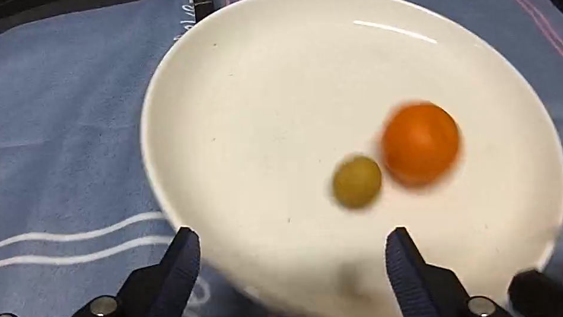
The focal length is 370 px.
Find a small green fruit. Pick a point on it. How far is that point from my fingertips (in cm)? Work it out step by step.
Where the fingertips would meet: at (290, 238), depth ≈ 13.1 cm
Small green fruit: at (356, 180), depth ≈ 16.9 cm
Forward = object depth − fingertip depth = 16.9 − 13.1 = 3.8 cm
Right of the fingertips ≈ 3.1 cm
Down from the fingertips ≈ -1.7 cm
Distance = √(forward² + right² + down²) = √(3.8² + 3.1² + (-1.7)²) = 5.2 cm
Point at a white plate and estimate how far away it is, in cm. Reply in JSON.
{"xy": [248, 85], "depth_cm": 23.3}
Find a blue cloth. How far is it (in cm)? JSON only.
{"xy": [18, 139], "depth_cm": 20.0}
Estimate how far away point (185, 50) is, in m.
0.22
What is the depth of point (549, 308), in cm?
8.1
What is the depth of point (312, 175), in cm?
19.8
